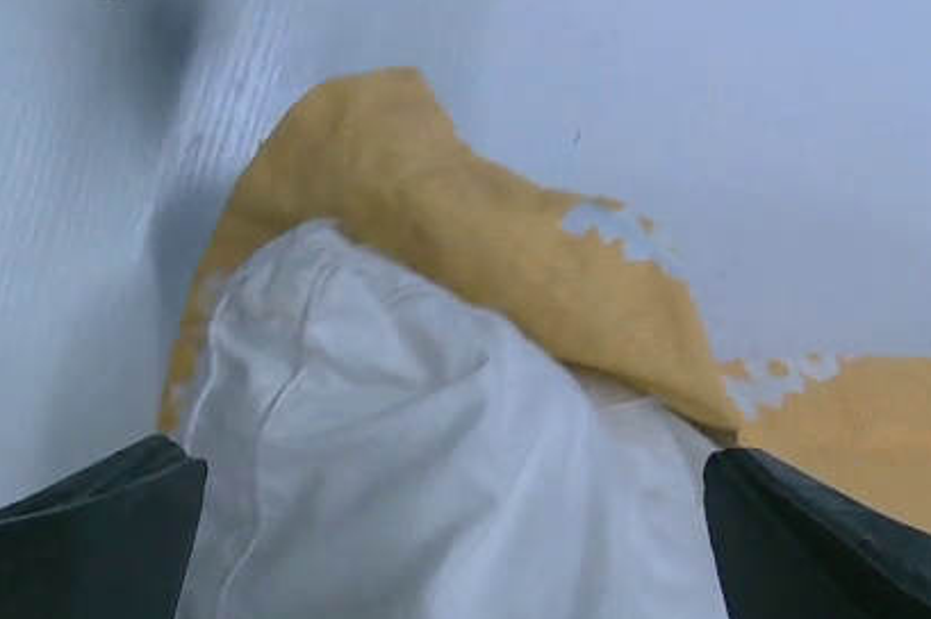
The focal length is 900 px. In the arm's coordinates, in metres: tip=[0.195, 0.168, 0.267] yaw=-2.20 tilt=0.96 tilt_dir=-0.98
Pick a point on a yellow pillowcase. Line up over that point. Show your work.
Yellow pillowcase: at (495, 256)
Spot straight below the gripper: (303, 427)
Offset right in the image ≈ 0.059 m
Offset up in the image ≈ 0.048 m
Image right, in the arm's axes = (cos(yaw), sin(yaw)) = (cos(-2.20), sin(-2.20)) = (-0.589, -0.808)
Image up, in the arm's axes = (-sin(yaw), cos(yaw)) = (0.808, -0.589)
Move = offset right × image right + offset up × image up = 0.059 × (-0.589, -0.808) + 0.048 × (0.808, -0.589) = (0.004, -0.076) m
New position = tip + move = (0.195, 0.168) + (0.004, -0.076) = (0.199, 0.092) m
Length of the move = √(0.004² + (-0.076)²) = 0.076 m
Lined up before the move (within 0.02 m)? 0.076 ≥ 0.02, so no
